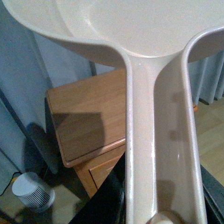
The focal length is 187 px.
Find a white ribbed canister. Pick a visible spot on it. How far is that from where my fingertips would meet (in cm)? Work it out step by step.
Where the fingertips would meet: pixel (155, 153), depth ≈ 10.2 cm
White ribbed canister: pixel (31, 192), depth ≈ 78.4 cm
Ahead = object depth - fingertip depth = 78.4 - 10.2 = 68.2 cm
Right of the fingertips ≈ -46.6 cm
Down from the fingertips ≈ 30.8 cm
Distance = sqrt(ahead^2 + right^2 + down^2) = sqrt(68.2^2 + (-46.6)^2 + 30.8^2) = 88.2 cm
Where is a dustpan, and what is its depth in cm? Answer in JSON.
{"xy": [161, 140], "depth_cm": 9.0}
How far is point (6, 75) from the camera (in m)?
0.634
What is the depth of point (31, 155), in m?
0.896
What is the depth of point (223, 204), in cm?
6.6
